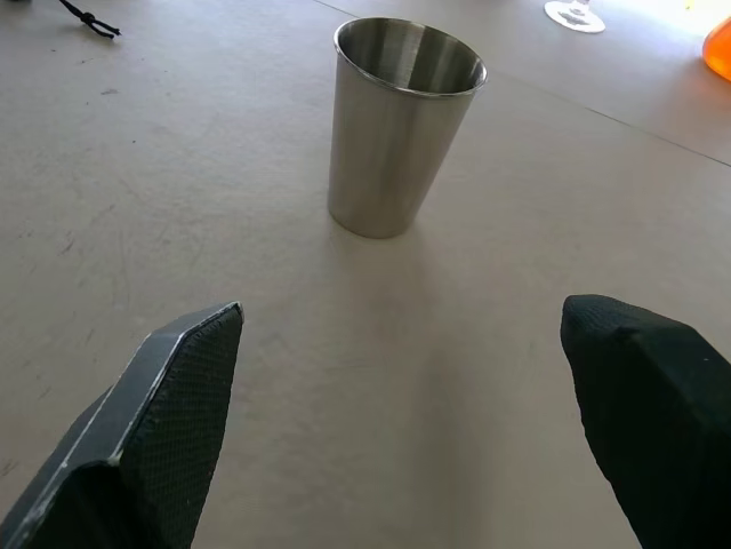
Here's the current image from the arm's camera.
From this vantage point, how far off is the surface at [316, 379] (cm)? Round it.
About 15 centimetres from the camera.
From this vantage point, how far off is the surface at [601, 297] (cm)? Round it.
About 9 centimetres from the camera.
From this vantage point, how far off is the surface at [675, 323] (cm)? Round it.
About 7 centimetres from the camera.
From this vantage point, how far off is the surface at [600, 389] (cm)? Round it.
About 8 centimetres from the camera.
